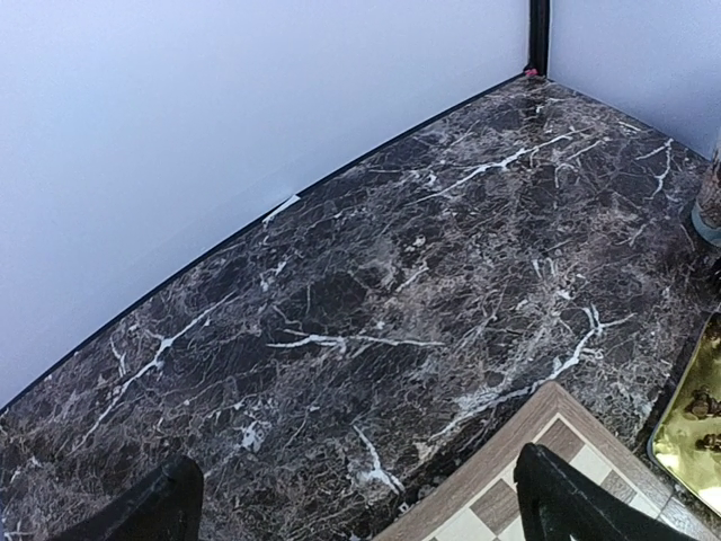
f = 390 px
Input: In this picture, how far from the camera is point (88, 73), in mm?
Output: About 293 millimetres from the camera.
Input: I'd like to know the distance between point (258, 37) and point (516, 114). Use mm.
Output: Straight line: 399 millimetres.
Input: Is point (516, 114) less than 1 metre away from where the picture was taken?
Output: Yes.
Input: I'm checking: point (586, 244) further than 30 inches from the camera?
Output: No.
